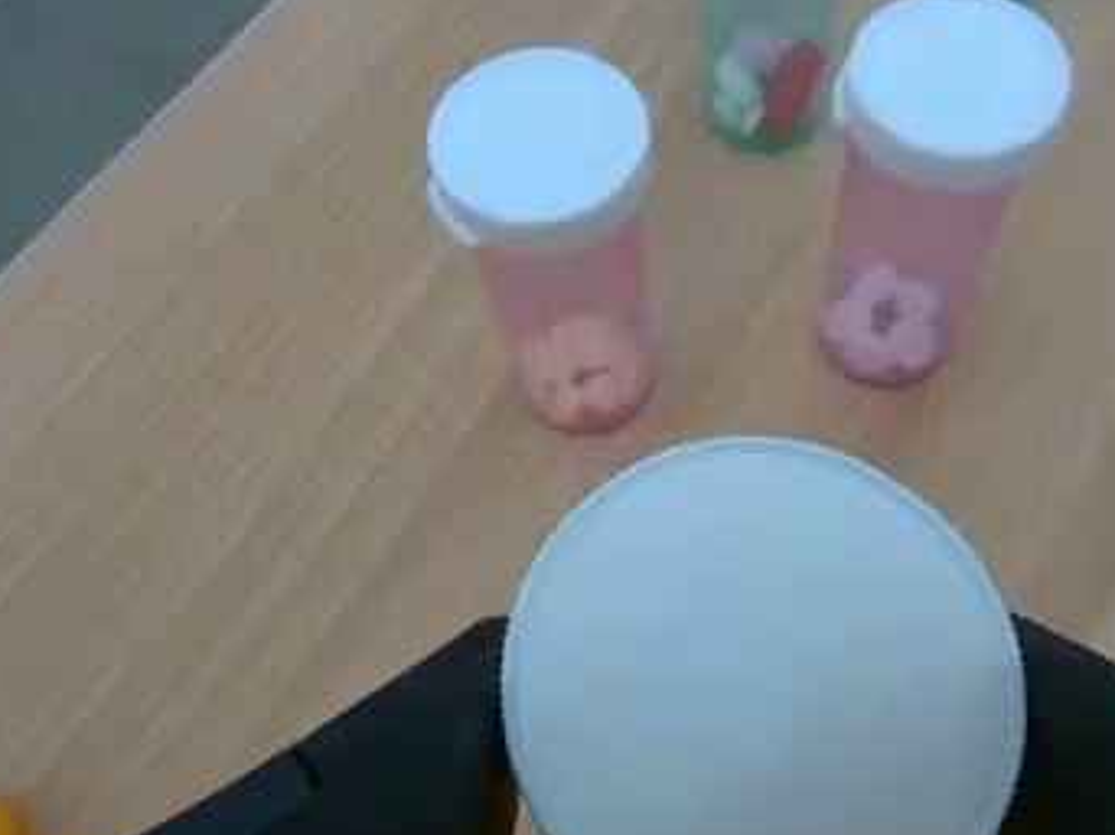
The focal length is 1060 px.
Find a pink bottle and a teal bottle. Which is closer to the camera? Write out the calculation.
Pink bottle: at (539, 138), depth ≈ 12.6 cm
Teal bottle: at (784, 47), depth ≈ 17.8 cm
Compare the depths: 12.6 < 17.8
Closer: pink bottle
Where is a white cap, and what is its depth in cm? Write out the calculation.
Pixel: (771, 696)
Endpoints: (503, 699), (1022, 699)
Size in the image = 1022 − 503 = 519 px
Real size ≈ 4.4 cm
Distance = focal length × real size ÷ size in the image = 1060 × 4.4 ÷ 519 = 9.0 cm
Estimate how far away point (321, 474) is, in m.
0.175
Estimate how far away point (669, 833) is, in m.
0.085
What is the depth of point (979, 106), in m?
0.126
